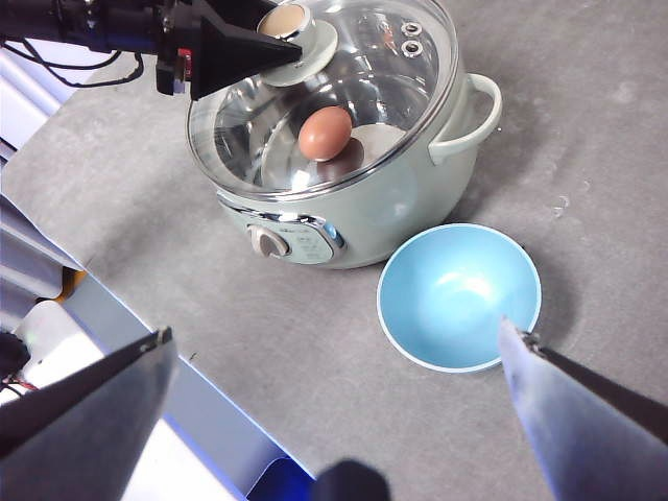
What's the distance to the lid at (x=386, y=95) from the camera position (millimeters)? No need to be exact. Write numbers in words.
Four hundred seventy-seven millimetres.
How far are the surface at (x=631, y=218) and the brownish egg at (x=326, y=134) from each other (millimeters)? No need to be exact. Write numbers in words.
Two hundred sixty-nine millimetres.
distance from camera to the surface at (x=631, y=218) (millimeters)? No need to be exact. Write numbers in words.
Three hundred eighty-nine millimetres.
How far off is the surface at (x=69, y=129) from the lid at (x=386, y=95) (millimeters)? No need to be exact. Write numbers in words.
Five hundred thirty-eight millimetres.
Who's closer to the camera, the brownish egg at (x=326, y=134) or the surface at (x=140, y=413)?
The surface at (x=140, y=413).
